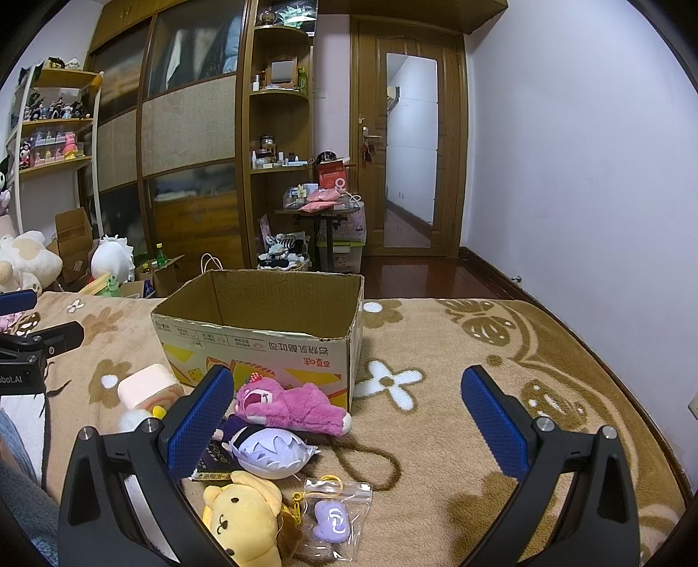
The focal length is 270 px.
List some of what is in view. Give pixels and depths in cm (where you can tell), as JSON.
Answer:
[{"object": "pink plush bear", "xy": [288, 403], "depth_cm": 22.5}, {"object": "bagged purple charm", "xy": [334, 517], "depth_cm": 15.8}, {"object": "door", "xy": [410, 152], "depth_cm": 179.1}, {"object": "yellow plush dog", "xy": [244, 519]}, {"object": "pale pink squishy block", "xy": [146, 386], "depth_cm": 22.9}, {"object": "purple-haired plush doll", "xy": [271, 449], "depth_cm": 18.1}]

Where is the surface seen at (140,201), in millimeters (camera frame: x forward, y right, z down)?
(1193, -1235, -527)

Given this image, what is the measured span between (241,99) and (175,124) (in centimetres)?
41.4

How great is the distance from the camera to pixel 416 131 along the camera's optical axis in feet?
5.632

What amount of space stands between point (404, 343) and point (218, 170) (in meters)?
1.415

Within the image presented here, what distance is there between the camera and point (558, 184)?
0.956 m

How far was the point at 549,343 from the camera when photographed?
14.75 inches

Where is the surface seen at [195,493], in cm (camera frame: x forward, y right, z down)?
(16.9, -14.4, 19.2)

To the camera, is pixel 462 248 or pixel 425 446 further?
pixel 462 248

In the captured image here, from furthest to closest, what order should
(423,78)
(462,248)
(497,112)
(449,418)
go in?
1. (462,248)
2. (423,78)
3. (497,112)
4. (449,418)

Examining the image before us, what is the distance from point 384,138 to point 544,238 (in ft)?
4.139

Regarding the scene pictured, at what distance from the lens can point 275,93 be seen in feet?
3.535

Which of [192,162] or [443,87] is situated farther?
[443,87]

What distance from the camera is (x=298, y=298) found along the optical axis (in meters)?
0.376

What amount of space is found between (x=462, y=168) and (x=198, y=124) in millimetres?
1835

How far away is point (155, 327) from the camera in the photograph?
0.262 meters

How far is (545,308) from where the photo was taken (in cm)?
114.8

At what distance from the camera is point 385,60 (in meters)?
1.429
